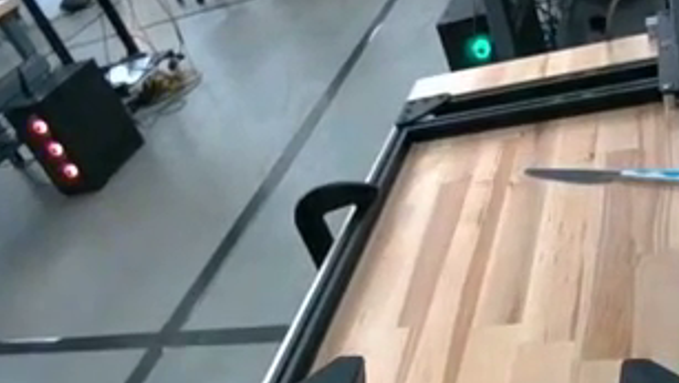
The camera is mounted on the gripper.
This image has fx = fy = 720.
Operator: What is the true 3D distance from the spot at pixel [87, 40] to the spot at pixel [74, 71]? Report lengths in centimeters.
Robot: About 172.8 cm.
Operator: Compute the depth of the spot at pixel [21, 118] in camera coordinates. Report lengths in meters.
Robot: About 3.546 m from the camera.
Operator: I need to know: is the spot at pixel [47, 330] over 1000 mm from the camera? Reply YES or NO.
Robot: YES
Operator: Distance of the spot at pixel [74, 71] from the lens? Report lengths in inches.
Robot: About 145.9 in from the camera.
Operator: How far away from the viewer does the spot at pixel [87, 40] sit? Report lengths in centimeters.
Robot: That's 531.3 cm.
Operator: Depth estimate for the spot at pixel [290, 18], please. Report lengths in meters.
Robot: 4.892 m.
